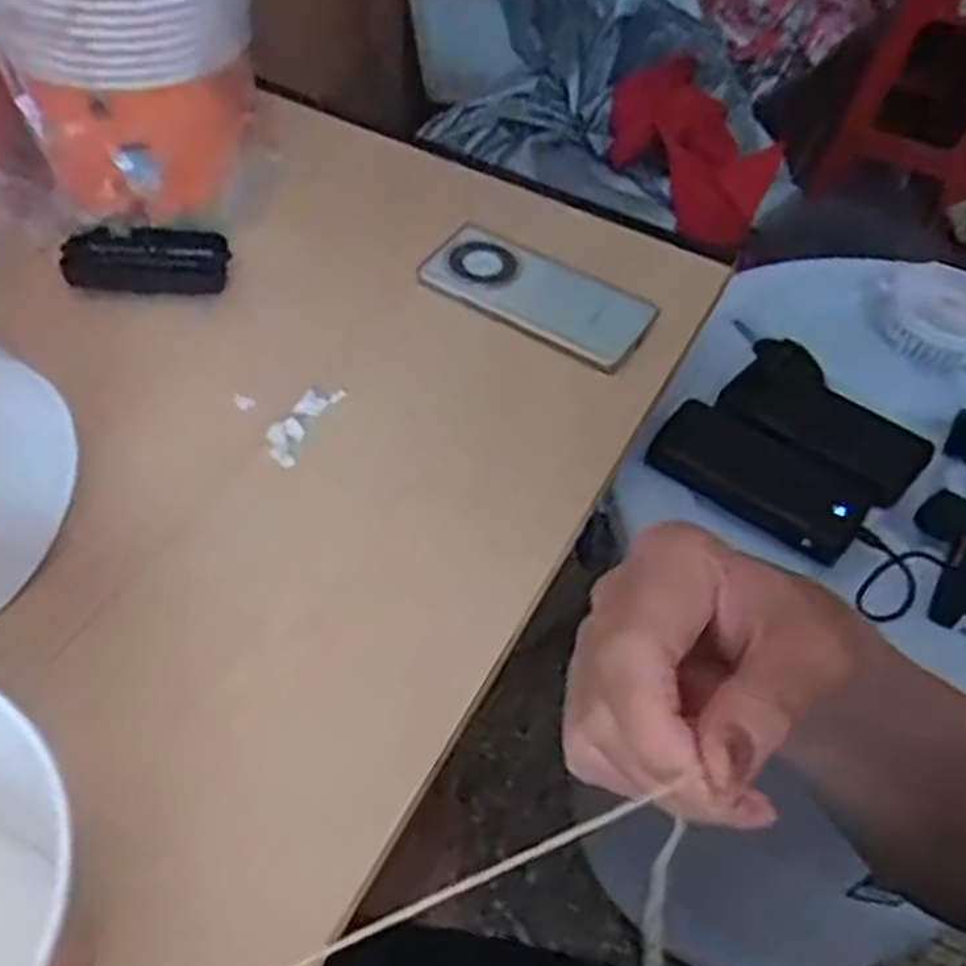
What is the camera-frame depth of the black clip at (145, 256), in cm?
66.7
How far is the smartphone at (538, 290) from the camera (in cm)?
68.2
